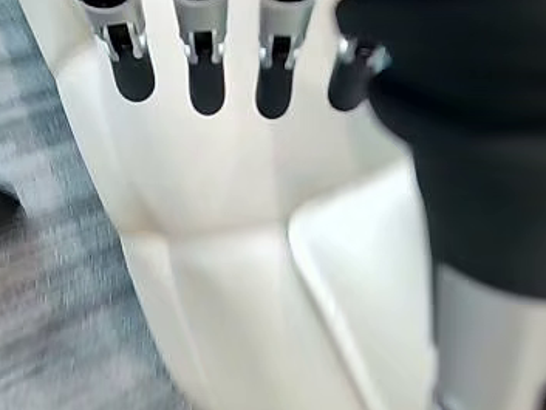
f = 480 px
- the point at [71, 169] range from camera: 25.0 in
- the point at [330, 186] range from camera: 13.4 in
- the point at [492, 392] range from camera: 2.8 in
- the point at [187, 406] range from camera: 27.6 in
- the point at [440, 175] range from camera: 2.4 in
- the point at [23, 279] range from camera: 23.9 in
- the point at [23, 279] distance from the point at [71, 169]: 5.8 in
- the point at [70, 59] z-depth: 19.6 in
